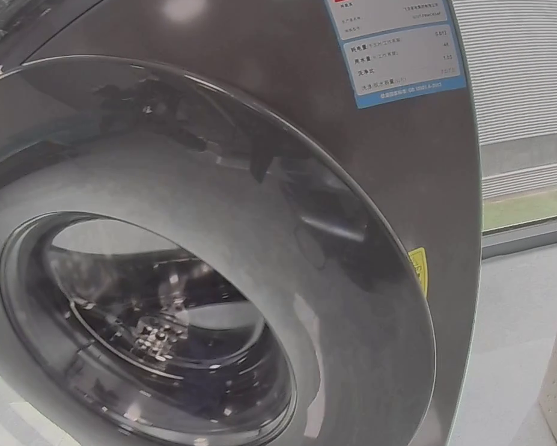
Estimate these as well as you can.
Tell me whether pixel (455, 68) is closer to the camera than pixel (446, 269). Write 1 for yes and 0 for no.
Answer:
1
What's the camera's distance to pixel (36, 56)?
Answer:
Approximately 161 mm.
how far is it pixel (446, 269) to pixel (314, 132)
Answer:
Approximately 129 mm.
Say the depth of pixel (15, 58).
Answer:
Approximately 158 mm.
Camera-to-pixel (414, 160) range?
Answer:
Approximately 188 mm.
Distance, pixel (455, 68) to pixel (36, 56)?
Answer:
Approximately 251 mm.
